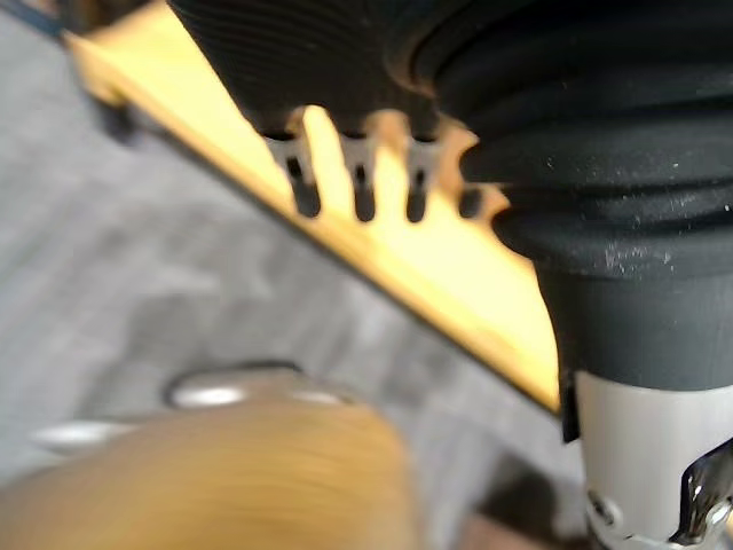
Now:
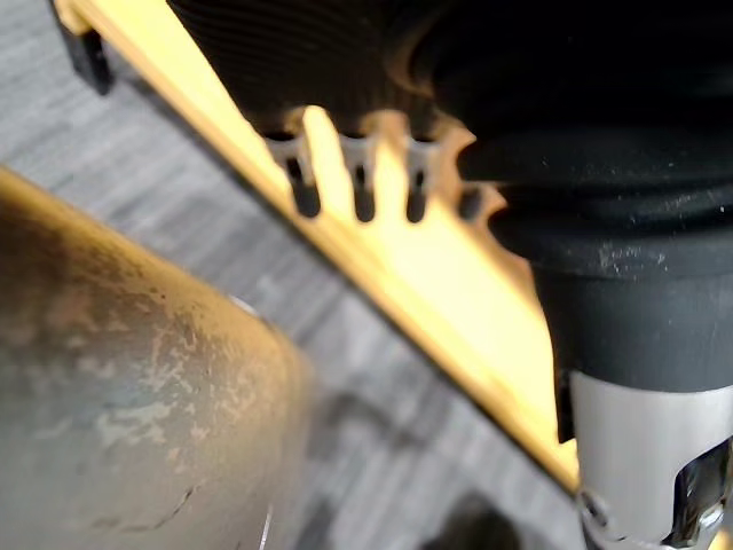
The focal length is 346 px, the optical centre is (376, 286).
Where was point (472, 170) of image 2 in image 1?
on the gripper
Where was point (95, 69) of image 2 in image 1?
[120, 126]
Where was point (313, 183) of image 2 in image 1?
on the gripper
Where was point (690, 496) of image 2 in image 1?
on the gripper
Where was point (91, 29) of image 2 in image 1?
[115, 93]
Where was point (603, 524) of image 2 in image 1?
on the gripper
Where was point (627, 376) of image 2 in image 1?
on the gripper
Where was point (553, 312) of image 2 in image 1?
on the gripper
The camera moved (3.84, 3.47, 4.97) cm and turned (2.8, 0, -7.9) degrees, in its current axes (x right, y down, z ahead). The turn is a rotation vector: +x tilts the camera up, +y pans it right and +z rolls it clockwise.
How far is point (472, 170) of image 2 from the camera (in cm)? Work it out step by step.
Match in image 1: it moves with the camera, so can't triangulate
Depth ≈ 6.7 cm
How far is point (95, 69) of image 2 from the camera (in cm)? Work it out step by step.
Match in image 1: (120, 126)
Lens distortion: small
Without the rotation = (120, 126) rotated by (-2.8, 0, 7.9) degrees = (149, 113)
Shift in x = 149 − 95 = 54 px
Pixels from centre = 149 − 376 = -227 px
Depth = (focal length × move right − pixels from centre × move ahead) / shift = (346 × 3.84 − (-227) × 4.97) / 54 = (1328.64 − (-1128.19)) / 54 = 2456.83 / 54 = 45.5 cm
